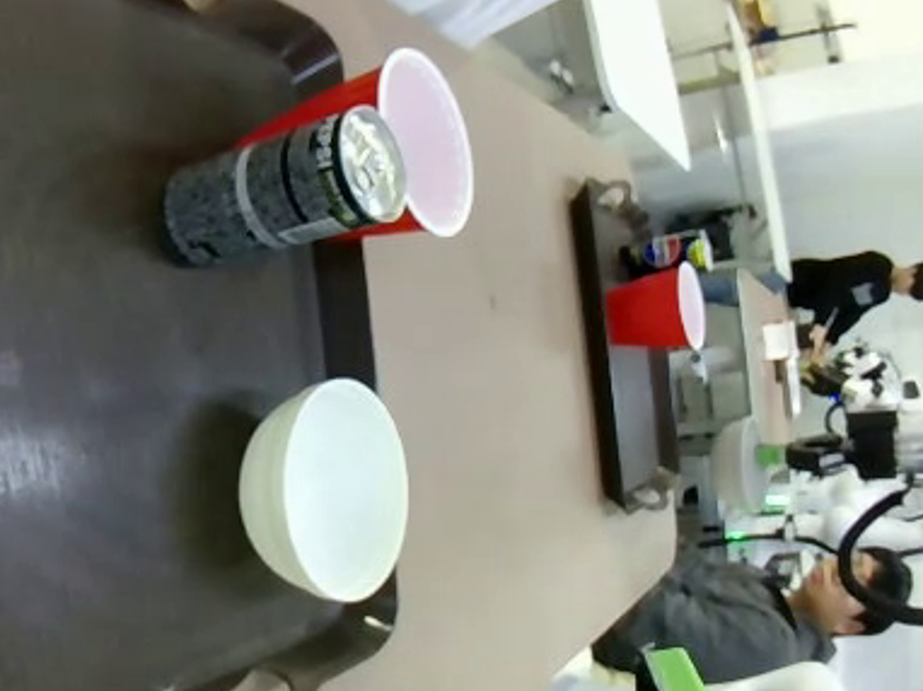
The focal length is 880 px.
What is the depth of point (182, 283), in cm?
42.8
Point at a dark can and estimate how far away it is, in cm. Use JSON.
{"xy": [329, 177], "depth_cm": 35.3}
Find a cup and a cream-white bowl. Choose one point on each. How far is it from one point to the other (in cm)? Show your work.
Cup: at (656, 310), depth ≈ 99.5 cm
Cream-white bowl: at (322, 472), depth ≈ 42.0 cm
Offset across the image ≈ 37.3 cm
Depth offset = 99.5 − 42.0 = 57.5 cm
Straight-line distance = √(offset across the image² + depth offset²) = √(37.3² + 57.5²) = 68.5 cm
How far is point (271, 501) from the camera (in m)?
0.394
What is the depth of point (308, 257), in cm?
52.3
